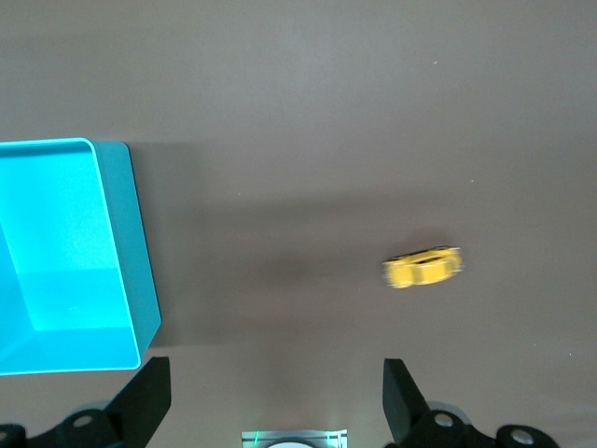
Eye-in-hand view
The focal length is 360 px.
In comparison with the yellow beetle car, is the blue tray located at [66, 262] positioned left or right in the photo?
left
Would a finger opening of 4 inches be wide enough for the yellow beetle car?
yes
